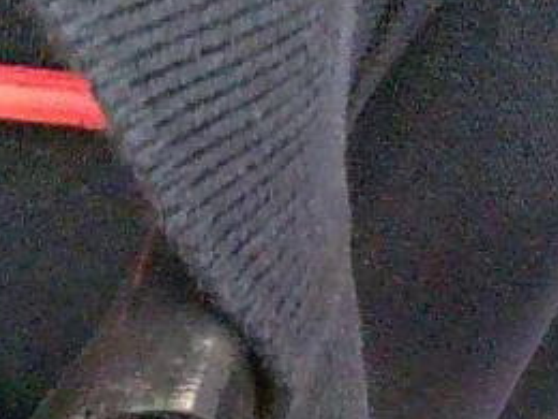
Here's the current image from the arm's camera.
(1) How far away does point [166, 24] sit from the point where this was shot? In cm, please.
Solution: Depth: 6.3 cm.
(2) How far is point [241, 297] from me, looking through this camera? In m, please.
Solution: I'd estimate 0.067 m.
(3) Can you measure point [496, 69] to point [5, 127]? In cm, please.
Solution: roughly 7.9 cm
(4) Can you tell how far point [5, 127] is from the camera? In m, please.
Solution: Estimated at 0.146 m.
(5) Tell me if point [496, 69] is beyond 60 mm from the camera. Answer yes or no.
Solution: yes
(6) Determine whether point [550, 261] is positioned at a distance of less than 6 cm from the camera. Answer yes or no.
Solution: no
